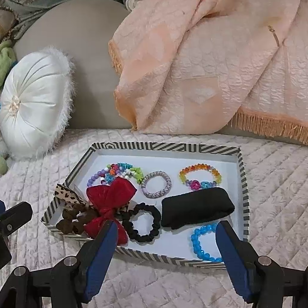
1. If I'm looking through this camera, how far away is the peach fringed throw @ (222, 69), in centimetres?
33.3 cm
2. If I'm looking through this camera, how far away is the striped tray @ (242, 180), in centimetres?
29.5 cm
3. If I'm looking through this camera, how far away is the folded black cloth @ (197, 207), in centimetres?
26.2 cm
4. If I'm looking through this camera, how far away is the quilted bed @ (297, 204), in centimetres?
26.7 cm
